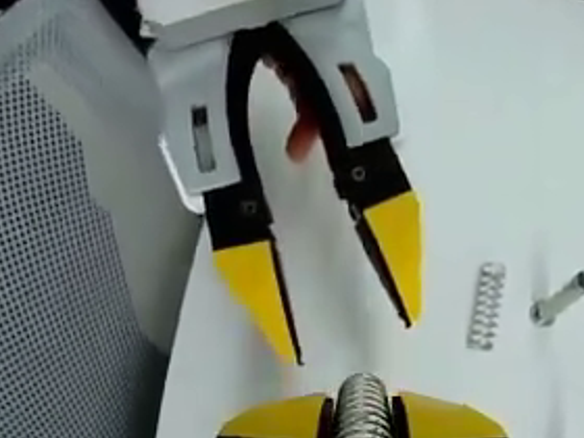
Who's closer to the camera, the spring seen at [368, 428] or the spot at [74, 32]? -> The spring seen at [368, 428]
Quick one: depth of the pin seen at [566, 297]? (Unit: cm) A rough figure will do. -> Around 19 cm
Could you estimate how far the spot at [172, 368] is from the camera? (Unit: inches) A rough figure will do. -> Around 10 in
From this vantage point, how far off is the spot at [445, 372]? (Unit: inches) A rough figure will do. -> Around 9 in
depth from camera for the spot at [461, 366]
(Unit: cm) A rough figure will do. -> Around 22 cm
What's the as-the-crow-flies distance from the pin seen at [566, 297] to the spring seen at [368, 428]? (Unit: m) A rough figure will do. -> Around 0.15 m
